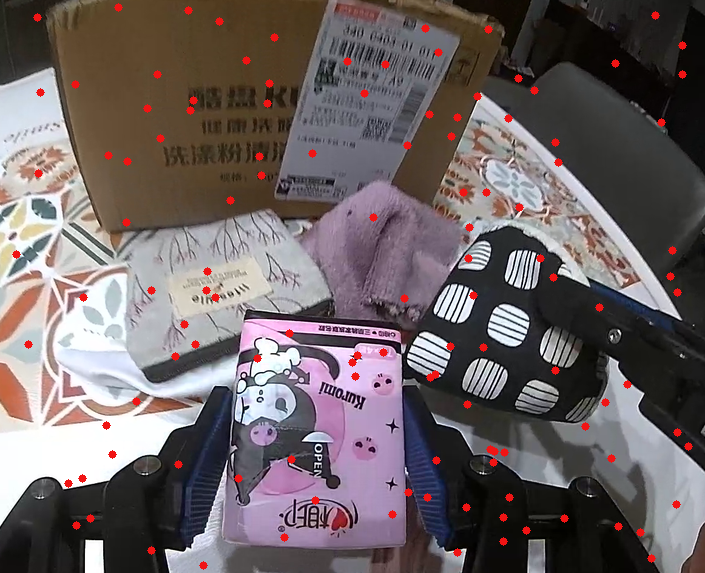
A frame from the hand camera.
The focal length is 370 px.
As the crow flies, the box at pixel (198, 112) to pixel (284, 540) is 183 millimeters.
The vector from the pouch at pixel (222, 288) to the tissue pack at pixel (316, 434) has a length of 95 millimeters.
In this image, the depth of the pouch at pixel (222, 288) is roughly 168 millimeters.
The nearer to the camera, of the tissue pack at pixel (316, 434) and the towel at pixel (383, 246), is the tissue pack.
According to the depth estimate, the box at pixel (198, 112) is 159 millimeters from the camera.
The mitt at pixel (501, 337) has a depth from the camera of 140 millimeters.
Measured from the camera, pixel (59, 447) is 121 millimeters away.
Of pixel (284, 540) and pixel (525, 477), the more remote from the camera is pixel (525, 477).
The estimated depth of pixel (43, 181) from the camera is 221 millimeters.
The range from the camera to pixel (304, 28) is 140 millimeters.
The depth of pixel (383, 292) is 173 millimeters.
